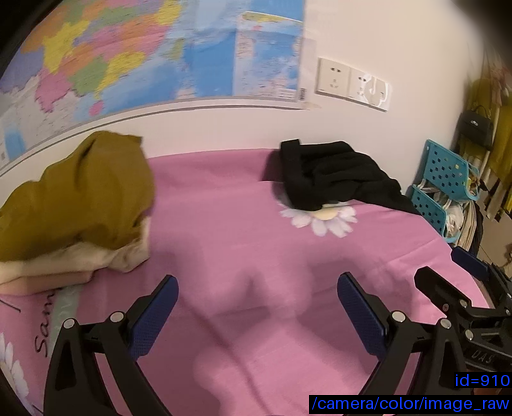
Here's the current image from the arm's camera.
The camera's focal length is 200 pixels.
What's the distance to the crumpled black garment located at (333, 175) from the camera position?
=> That's 34.2 centimeters.
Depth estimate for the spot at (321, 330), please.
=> 16.4 centimeters.
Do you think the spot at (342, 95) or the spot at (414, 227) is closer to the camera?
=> The spot at (414, 227) is closer.
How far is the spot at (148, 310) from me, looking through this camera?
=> Roughly 7.1 centimeters.
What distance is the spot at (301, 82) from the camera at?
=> 32.0 centimeters from the camera.
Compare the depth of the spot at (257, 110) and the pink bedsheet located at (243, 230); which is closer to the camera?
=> the pink bedsheet located at (243, 230)
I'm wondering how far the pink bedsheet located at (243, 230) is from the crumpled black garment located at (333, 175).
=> Around 20.5 centimeters, point to point.
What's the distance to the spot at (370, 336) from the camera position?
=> 6.4 centimeters, roughly.
